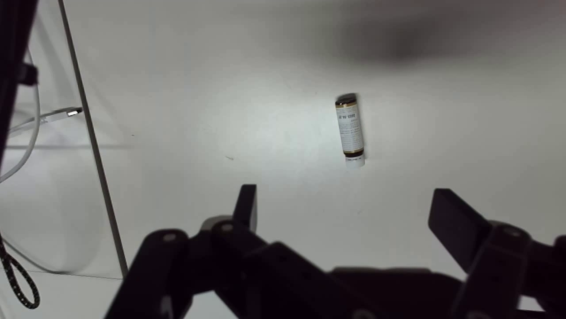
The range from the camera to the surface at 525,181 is 36.6 centimeters.
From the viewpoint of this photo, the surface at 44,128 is 46.7 centimeters away.
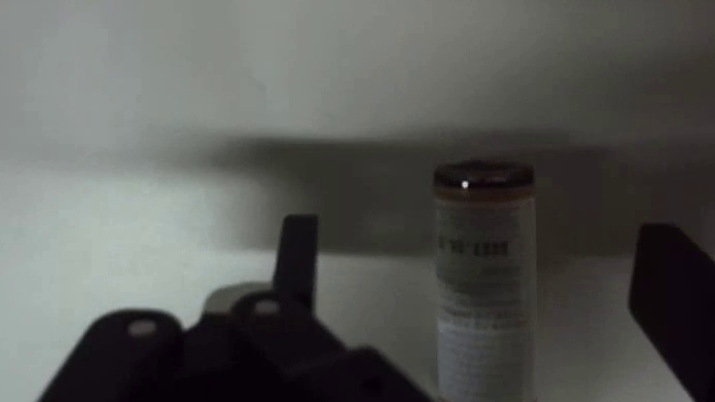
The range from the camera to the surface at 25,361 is 20.7 centimeters.
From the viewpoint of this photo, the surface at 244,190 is 19.8 centimeters away.
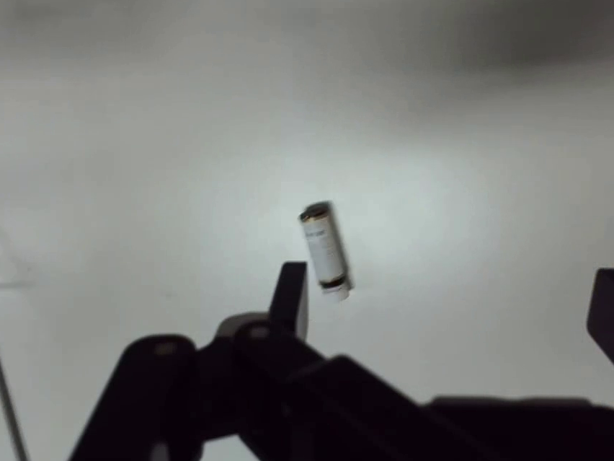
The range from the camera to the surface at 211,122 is 44.9 centimeters.
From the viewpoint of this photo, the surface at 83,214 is 49.9 centimeters away.
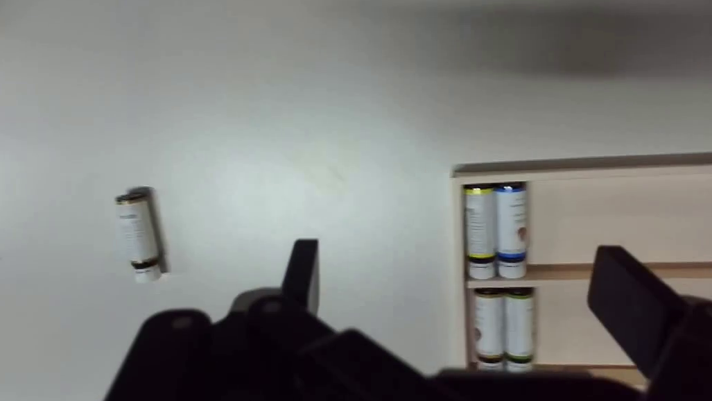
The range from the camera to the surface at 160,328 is 10.5 centimeters.
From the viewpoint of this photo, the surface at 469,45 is 39.7 centimeters away.
